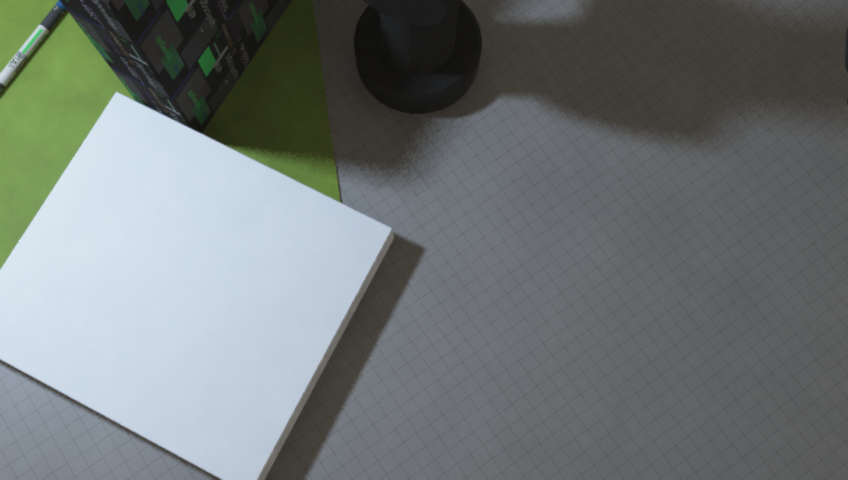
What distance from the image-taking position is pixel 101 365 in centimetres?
64.9

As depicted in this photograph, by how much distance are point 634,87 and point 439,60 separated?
0.17m

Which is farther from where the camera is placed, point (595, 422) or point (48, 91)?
point (48, 91)

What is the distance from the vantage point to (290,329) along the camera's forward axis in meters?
0.66

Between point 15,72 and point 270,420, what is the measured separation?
1.223ft

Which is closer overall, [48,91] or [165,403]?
[165,403]

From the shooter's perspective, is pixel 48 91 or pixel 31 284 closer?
pixel 31 284

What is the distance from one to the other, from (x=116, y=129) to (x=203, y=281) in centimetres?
14.6

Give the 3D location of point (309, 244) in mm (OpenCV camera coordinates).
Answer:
(-89, 3, 675)

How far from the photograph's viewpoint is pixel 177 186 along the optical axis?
68.5cm

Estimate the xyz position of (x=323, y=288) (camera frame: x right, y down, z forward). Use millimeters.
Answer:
(-77, 37, 666)

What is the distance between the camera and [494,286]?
2.302 ft

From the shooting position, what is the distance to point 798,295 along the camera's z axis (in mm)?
702

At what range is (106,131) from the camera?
0.70 metres

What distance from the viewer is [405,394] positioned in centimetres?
67.9

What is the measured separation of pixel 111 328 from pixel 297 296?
0.463 ft

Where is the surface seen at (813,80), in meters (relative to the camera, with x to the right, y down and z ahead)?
(0.336, -0.137, 0.751)

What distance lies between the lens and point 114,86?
73.9 cm

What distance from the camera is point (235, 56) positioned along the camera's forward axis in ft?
2.34

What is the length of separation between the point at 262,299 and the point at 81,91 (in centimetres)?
25.1

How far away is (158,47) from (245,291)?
0.19 meters
